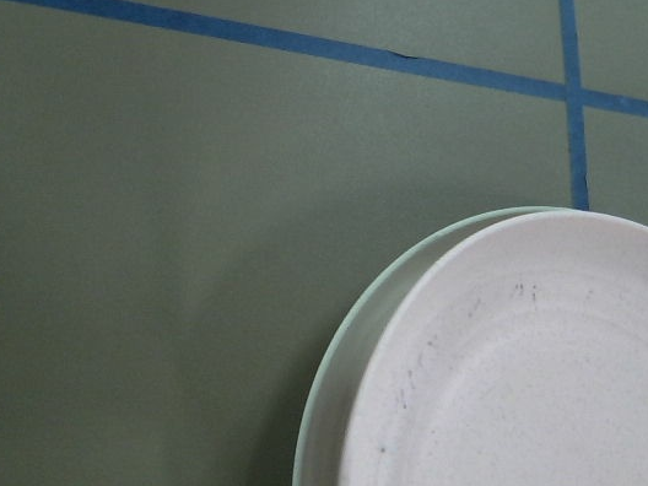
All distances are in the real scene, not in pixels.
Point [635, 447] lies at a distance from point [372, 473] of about 12.1 centimetres.
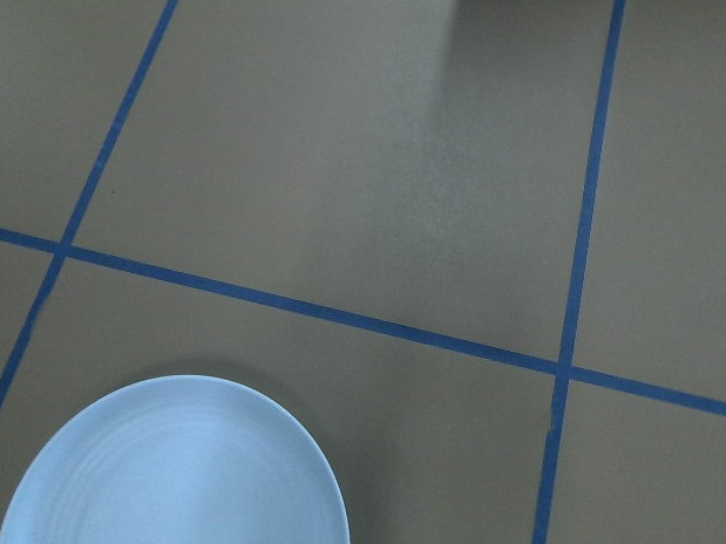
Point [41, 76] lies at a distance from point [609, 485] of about 56.8 centimetres.
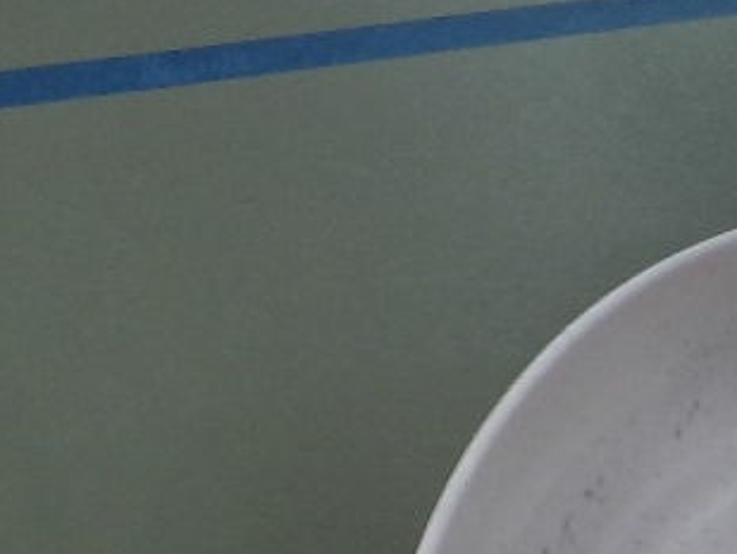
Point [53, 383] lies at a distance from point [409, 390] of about 7.0 centimetres.
